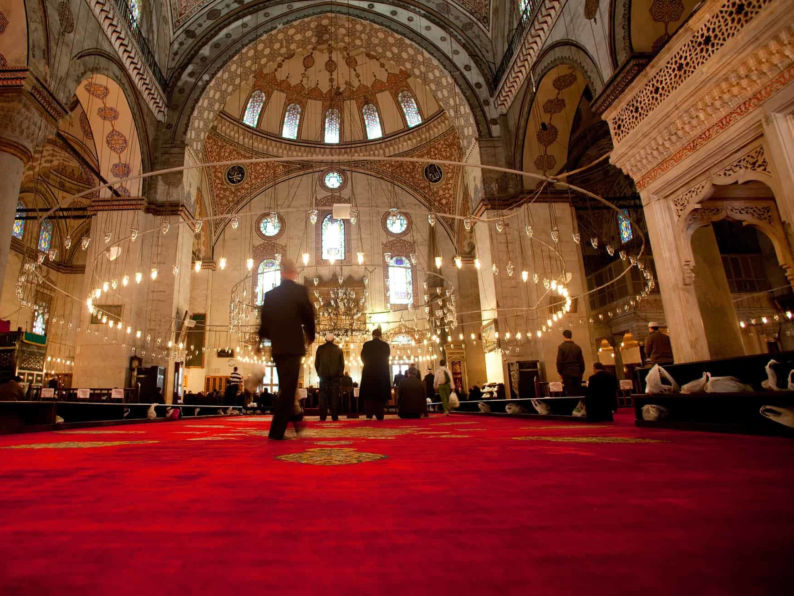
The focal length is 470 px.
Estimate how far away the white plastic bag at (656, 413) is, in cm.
410.2
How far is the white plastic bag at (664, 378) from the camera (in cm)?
410.9
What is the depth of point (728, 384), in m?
3.352
